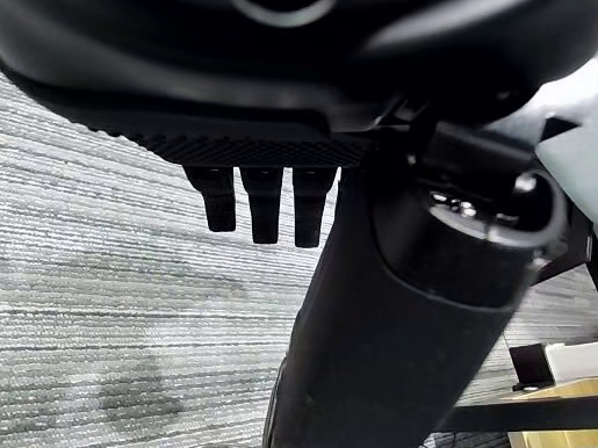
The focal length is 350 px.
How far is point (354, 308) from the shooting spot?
6.0 cm

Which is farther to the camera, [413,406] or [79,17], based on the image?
[413,406]

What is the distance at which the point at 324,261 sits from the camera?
6.6cm

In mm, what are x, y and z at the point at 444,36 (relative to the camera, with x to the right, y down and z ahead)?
(17, -23, 43)

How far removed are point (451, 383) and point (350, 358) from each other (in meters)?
0.02

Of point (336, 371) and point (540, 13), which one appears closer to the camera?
point (540, 13)

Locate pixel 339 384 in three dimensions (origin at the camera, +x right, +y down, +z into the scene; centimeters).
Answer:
(0.8, 3.1, 6.7)

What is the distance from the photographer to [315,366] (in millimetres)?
68

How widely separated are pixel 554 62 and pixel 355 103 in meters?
0.03

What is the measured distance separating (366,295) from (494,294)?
0.02m

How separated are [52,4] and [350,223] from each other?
0.160ft

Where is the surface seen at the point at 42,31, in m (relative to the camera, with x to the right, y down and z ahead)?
(-0.031, -0.023, 0.043)

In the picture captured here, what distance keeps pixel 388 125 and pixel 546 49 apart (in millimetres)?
21

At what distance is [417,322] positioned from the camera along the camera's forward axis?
0.183 ft

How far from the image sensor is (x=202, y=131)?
2.33 inches

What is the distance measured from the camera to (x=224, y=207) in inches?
6.98

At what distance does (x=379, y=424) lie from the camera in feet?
0.23

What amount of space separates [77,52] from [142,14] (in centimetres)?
1.1

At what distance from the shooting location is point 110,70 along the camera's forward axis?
0.153 ft

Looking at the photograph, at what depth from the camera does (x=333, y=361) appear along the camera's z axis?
0.07 m

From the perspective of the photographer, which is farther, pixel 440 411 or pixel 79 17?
pixel 440 411
